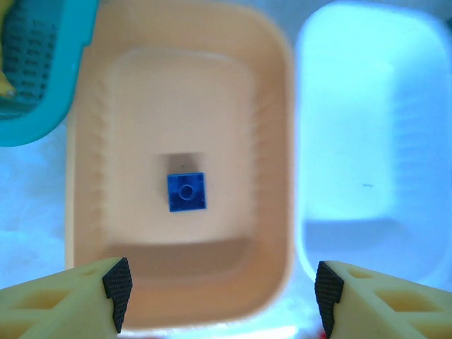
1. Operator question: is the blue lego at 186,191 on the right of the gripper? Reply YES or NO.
NO.
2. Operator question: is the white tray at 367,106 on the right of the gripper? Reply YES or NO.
YES.
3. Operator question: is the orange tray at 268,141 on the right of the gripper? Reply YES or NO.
YES.
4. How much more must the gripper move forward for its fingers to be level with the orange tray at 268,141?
16.5 cm or so.
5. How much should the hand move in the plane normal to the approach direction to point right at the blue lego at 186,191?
It's 3.2 cm to the left and 4.9 cm down in the gripper's frame.
